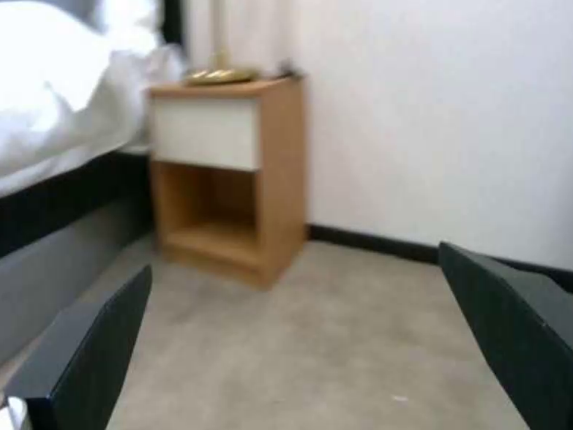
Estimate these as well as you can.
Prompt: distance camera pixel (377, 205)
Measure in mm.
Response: 1175 millimetres

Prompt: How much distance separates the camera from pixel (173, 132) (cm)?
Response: 103.5 centimetres

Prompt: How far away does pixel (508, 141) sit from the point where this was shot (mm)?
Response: 982 millimetres

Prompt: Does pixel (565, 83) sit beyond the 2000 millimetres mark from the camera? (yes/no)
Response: no

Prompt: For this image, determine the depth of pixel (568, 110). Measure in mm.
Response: 915 millimetres

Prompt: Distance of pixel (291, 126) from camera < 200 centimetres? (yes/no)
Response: yes

